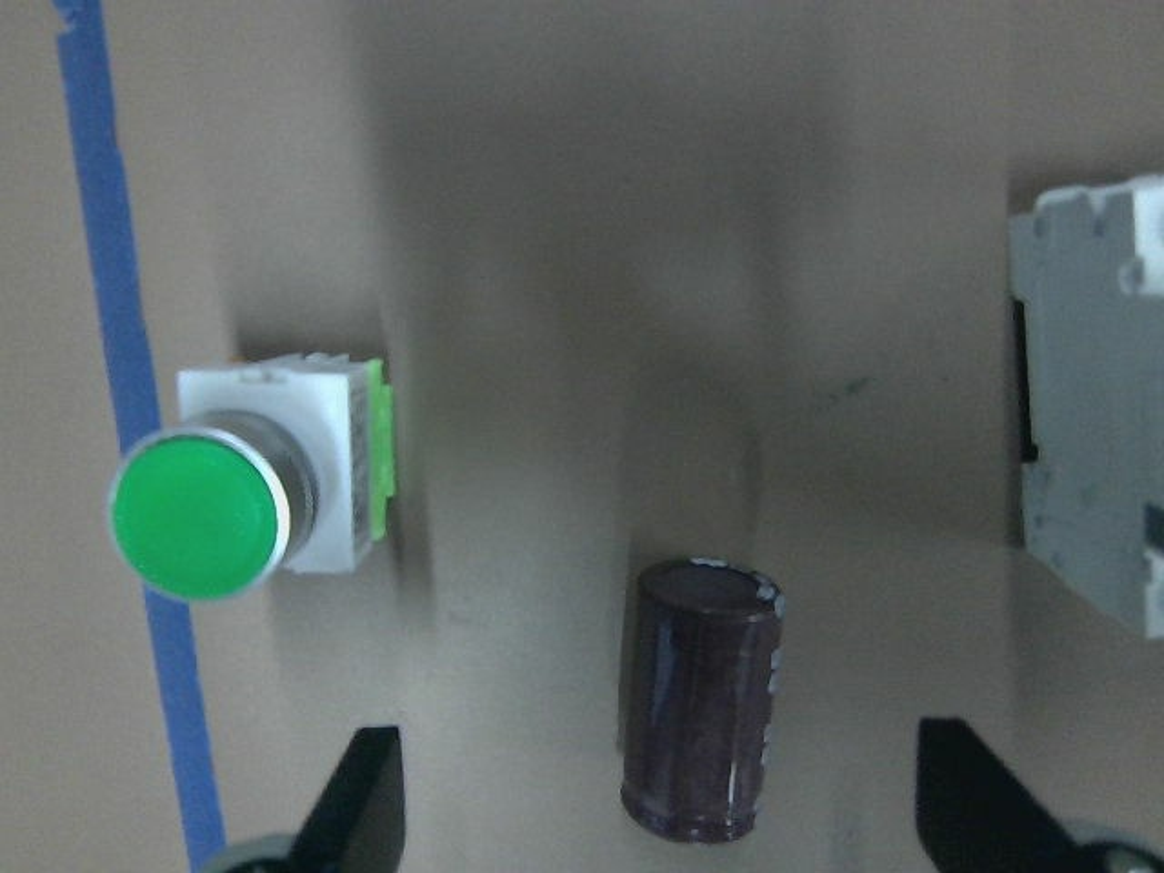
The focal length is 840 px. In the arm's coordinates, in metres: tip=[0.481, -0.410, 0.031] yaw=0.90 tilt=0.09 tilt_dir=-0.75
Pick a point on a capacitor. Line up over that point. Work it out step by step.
Capacitor: at (704, 664)
Spot straight below the gripper: (649, 718)
Gap right in the image ≈ 0.011 m
Gap up in the image ≈ 0.012 m
Image right, in the arm's axes = (cos(yaw), sin(yaw)) = (cos(0.90), sin(0.90)) = (0.622, 0.783)
Image up, in the arm's axes = (-sin(yaw), cos(yaw)) = (-0.783, 0.622)
Move = gap right × image right + gap up × image up = 0.011 × (0.622, 0.783) + 0.012 × (-0.783, 0.622) = (-0.003, 0.016) m
Target = tip + move = (0.481, -0.410) + (-0.003, 0.016) = (0.478, -0.394) m
Distance to move = √((-0.003)² + 0.016²) = 0.016 m
Lined up before the move (within 0.02 m)? 0.016 < 0.02, so yes
